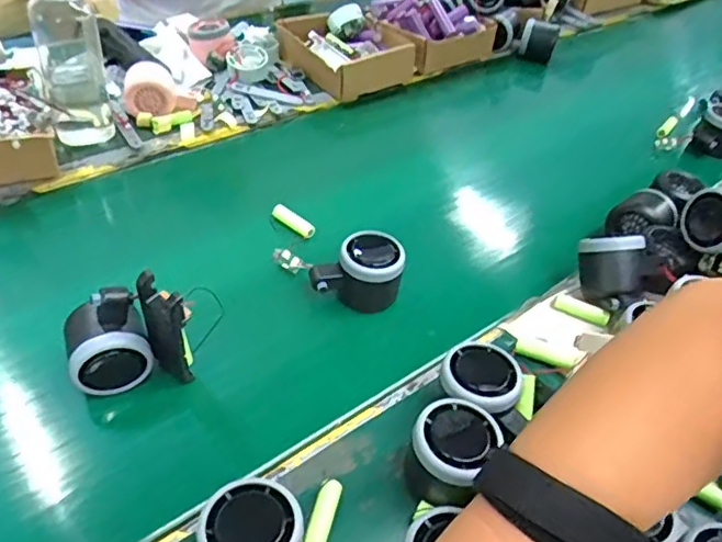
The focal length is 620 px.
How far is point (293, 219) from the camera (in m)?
0.631
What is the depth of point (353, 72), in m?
0.870
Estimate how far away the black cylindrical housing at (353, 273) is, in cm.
56.8
